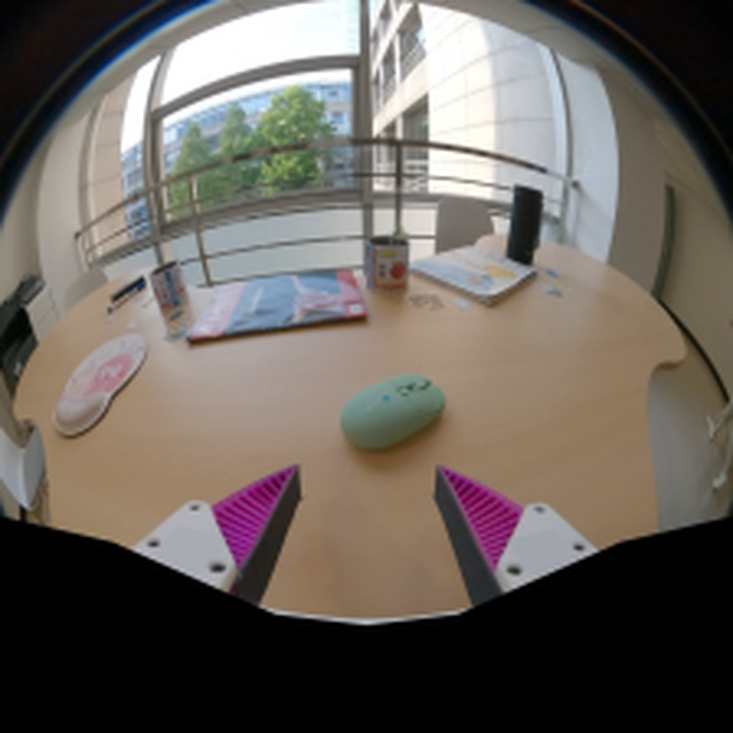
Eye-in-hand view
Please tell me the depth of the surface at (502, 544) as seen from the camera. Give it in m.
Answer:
0.08
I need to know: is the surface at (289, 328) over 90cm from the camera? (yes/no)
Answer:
no
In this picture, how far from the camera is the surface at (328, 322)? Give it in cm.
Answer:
40
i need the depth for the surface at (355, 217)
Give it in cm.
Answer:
164
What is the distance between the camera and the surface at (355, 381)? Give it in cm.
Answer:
31
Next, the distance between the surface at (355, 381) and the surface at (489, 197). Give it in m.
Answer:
1.93
